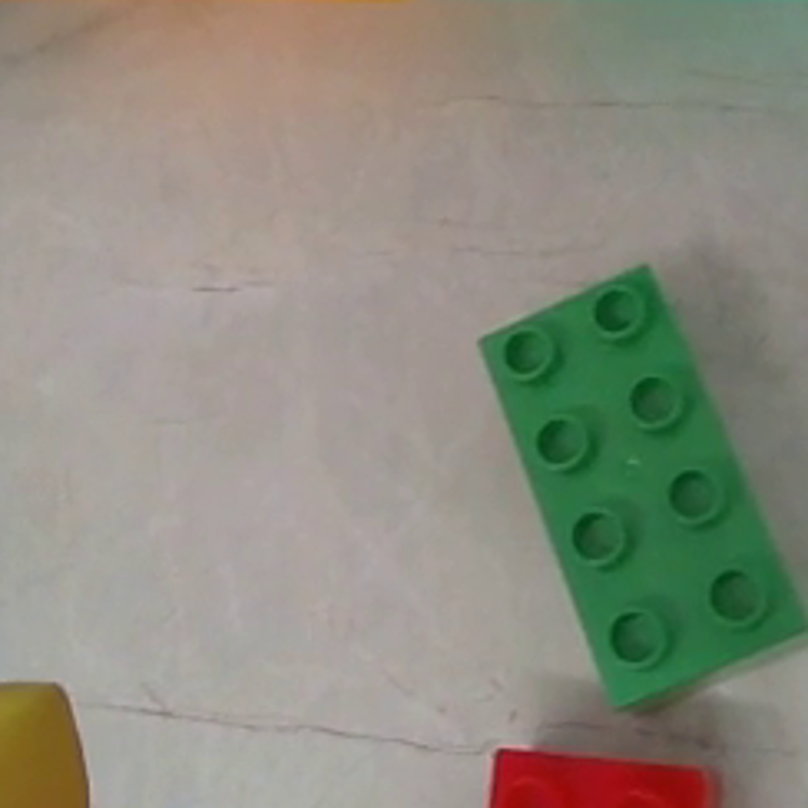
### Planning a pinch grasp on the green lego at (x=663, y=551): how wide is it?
3.1 cm

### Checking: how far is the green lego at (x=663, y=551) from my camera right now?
19.7 cm

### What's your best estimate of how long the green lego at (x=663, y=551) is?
6.3 cm

